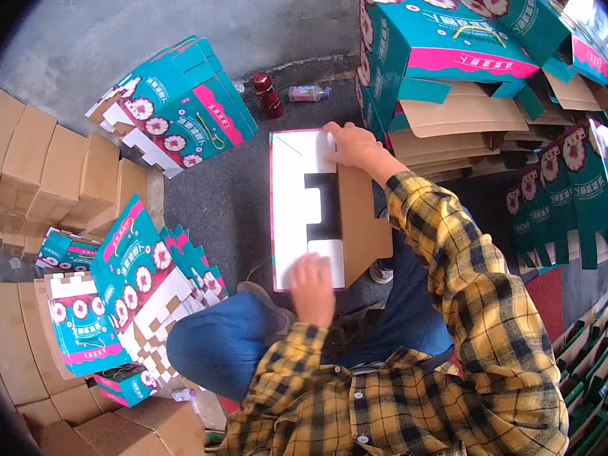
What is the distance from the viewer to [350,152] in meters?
0.362

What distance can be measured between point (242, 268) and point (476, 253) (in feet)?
2.508

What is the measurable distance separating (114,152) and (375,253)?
1240mm

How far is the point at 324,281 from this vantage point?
0.384m

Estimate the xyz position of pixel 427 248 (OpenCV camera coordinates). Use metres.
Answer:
(0.154, 0.025, 0.263)

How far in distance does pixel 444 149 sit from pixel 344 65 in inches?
25.27

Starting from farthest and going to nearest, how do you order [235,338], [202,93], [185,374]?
[202,93], [235,338], [185,374]

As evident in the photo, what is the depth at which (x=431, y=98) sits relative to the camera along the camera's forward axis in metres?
0.340

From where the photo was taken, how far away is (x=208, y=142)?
2.790 ft

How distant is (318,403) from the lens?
262 millimetres

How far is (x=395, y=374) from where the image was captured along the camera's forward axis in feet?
0.920

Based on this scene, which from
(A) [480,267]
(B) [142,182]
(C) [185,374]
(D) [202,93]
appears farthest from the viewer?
(B) [142,182]

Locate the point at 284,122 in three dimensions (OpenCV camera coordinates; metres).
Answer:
(-0.084, -0.436, 0.900)

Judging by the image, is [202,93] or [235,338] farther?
[202,93]

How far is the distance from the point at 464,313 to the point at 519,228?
31.22 inches

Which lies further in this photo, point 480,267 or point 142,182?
point 142,182

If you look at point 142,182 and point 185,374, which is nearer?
point 185,374

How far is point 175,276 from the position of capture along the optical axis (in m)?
0.667

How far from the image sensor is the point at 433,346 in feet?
1.124

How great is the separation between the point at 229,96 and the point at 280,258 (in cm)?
60.3

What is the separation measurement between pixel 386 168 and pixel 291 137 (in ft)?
0.746

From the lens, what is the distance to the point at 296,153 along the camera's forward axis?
45.9 centimetres

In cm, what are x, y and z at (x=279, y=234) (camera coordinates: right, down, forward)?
(-4.8, 1.4, 45.5)
